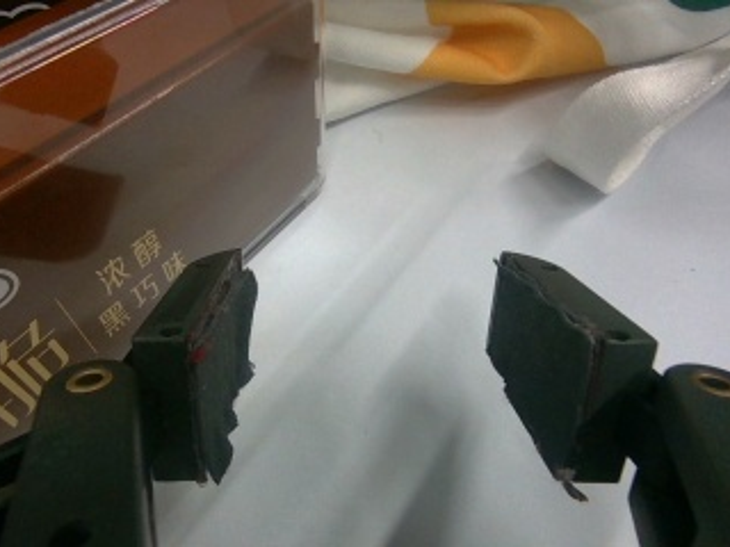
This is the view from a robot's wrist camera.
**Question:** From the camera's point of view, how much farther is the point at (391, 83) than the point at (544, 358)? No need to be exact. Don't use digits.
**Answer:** Ten centimetres.

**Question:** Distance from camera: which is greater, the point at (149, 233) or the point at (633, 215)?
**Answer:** The point at (633, 215).

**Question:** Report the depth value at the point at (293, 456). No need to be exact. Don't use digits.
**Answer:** Eleven centimetres.

